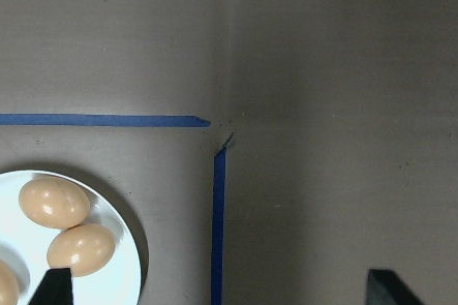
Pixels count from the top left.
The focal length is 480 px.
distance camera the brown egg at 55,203 387 millimeters
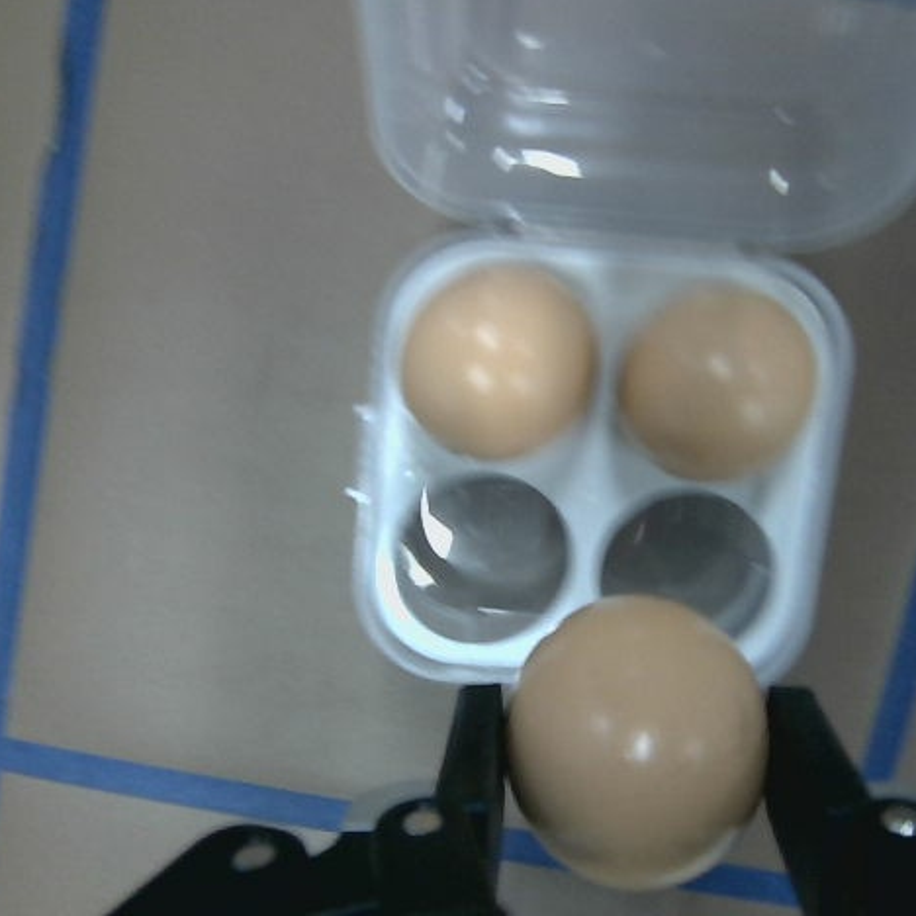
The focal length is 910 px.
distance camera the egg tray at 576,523 208 millimeters
